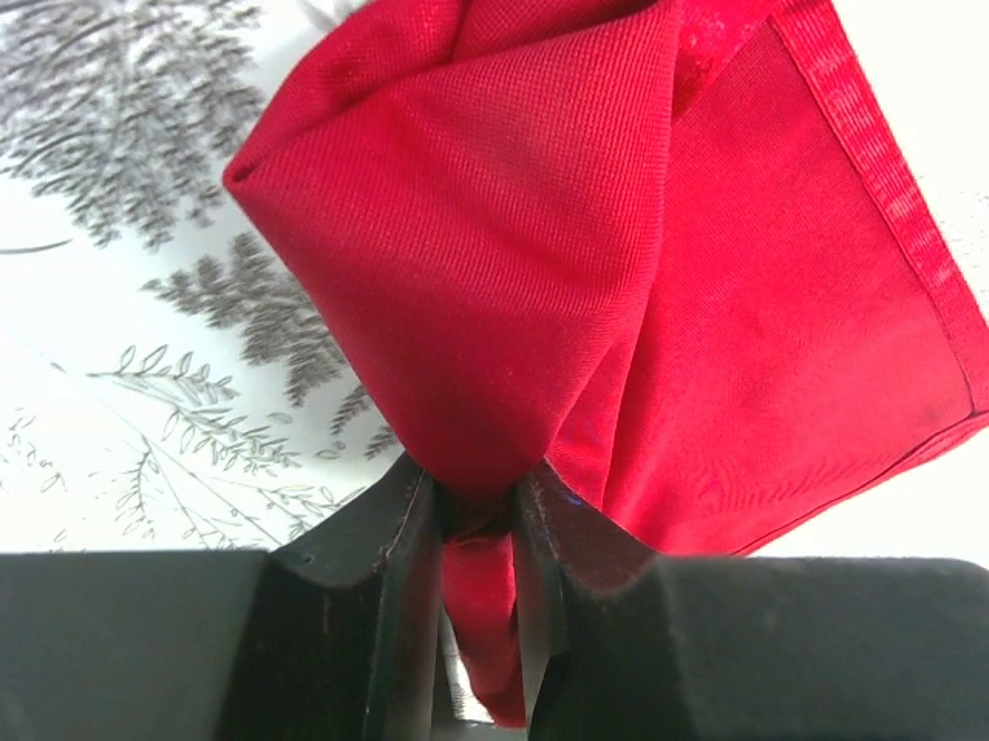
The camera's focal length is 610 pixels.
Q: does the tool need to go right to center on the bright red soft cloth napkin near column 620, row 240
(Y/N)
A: Y
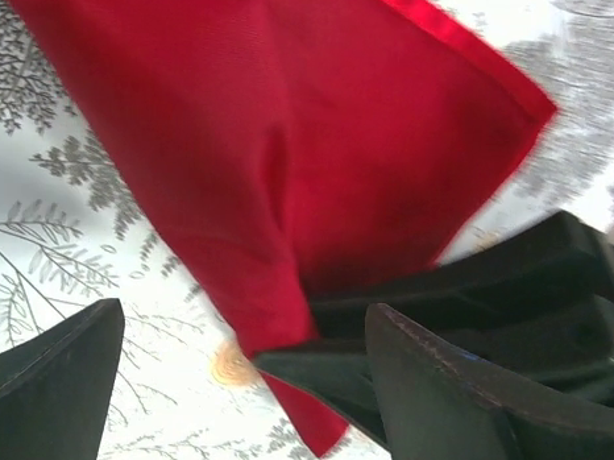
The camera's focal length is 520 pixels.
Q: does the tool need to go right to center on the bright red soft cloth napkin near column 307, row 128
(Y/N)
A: Y
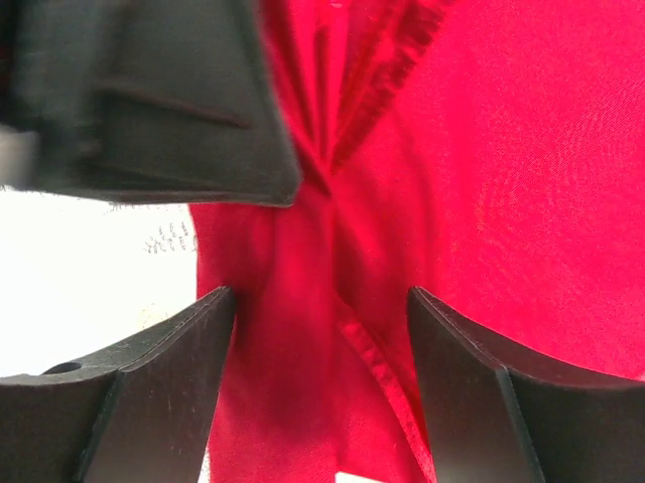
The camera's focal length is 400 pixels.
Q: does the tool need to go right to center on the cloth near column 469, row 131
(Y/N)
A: Y
